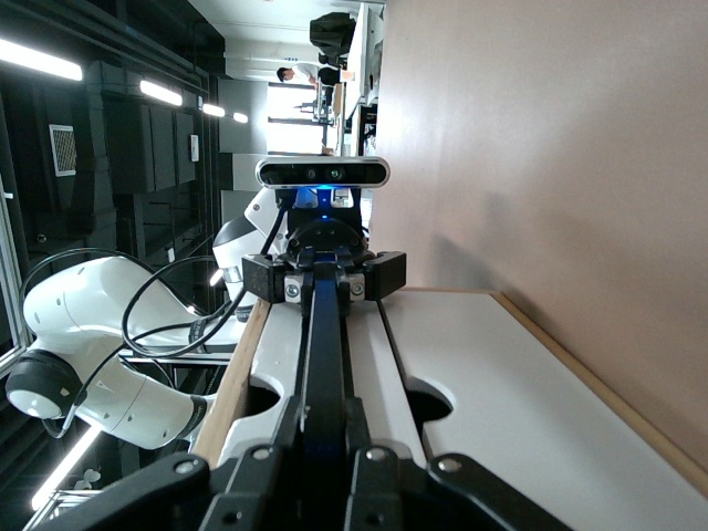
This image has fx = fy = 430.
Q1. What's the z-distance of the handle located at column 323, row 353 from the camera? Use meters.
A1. Looks like 0.178 m.

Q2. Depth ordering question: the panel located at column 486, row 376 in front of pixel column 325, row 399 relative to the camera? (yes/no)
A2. no

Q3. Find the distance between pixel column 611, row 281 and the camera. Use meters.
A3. Pixel column 611, row 281 sits about 0.235 m away.

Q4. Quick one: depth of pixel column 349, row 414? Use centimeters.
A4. 14.5 cm, roughly.

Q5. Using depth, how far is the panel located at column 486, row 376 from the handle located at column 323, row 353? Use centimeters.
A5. I get 9.7 cm.

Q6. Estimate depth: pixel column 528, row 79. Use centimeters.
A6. Roughly 33.3 cm.

